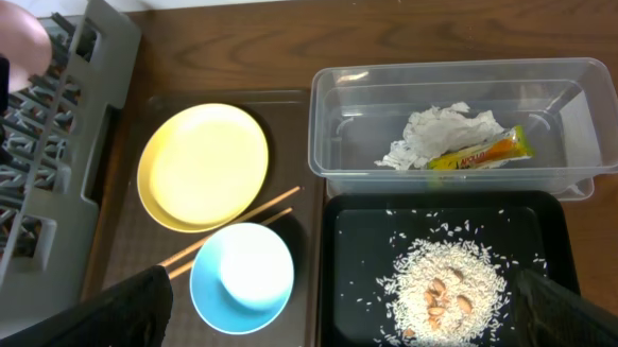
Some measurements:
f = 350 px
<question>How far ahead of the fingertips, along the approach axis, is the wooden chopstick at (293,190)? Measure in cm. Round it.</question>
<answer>Approximately 34 centimeters.</answer>
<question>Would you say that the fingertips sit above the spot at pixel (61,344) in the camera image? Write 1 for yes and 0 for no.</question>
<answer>1.</answer>
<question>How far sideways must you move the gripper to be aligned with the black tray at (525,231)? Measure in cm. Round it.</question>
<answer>22 centimeters right, roughly.</answer>
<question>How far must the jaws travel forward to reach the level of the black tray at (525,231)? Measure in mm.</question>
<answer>272 millimeters in the pointing direction.</answer>
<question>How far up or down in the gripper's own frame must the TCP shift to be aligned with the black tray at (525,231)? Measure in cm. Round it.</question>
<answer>Go 16 centimeters down.</answer>
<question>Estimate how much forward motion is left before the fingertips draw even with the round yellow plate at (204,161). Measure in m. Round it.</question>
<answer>Roughly 0.38 meters ahead of the tips.</answer>
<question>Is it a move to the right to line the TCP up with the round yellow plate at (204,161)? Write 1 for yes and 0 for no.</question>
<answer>0</answer>
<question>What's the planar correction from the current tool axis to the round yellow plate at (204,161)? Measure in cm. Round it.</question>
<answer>Shift 19 centimeters left and 12 centimeters down.</answer>
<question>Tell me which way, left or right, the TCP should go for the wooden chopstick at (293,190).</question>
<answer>Left for the wooden chopstick at (293,190).</answer>
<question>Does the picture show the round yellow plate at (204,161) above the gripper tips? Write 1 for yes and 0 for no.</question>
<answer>1.</answer>
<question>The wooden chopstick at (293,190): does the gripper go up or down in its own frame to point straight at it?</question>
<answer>Move down.</answer>
